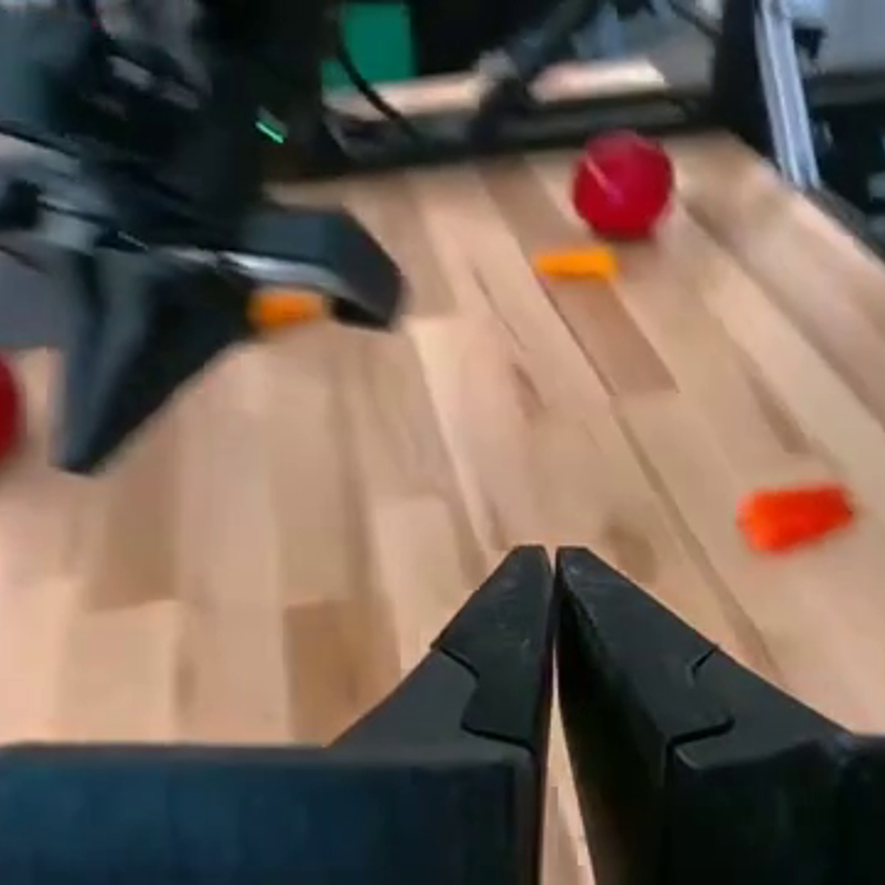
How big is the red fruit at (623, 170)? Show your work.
Actual size ≈ 6.9 cm
Opposite edges: (623, 133), (623, 237)
Size in pixels = 237 − 133 = 104 px
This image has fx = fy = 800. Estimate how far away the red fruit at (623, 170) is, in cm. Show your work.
Distance from the camera = focal length × actual size ÷ size in pixels = 800 × 6.9 ÷ 104 = 53.1 cm
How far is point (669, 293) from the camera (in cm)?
50.2
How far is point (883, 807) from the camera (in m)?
0.035
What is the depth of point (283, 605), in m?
0.336
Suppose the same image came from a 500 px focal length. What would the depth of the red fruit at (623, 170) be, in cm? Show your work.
Distance from the camera = focal length × actual size ÷ size in pixels = 500 × 6.9 ÷ 104 = 33.2 cm
